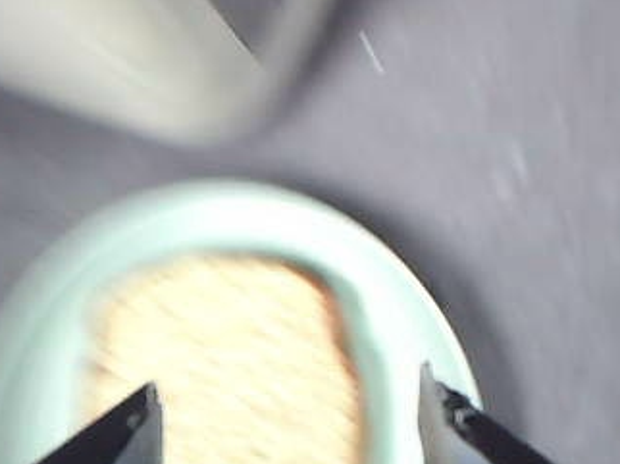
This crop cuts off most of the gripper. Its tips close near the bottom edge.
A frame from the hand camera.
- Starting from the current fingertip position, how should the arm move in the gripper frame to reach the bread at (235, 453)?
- It needs 0.9 inches left, 4.5 inches down and 6.4 inches forward.
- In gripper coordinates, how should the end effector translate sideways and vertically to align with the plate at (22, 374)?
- The sideways and vertical offset from the gripper's axis to the plate at (22, 374) is 4.4 inches left and 4.2 inches down.
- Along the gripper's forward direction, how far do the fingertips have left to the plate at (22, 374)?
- Roughly 8.0 inches.
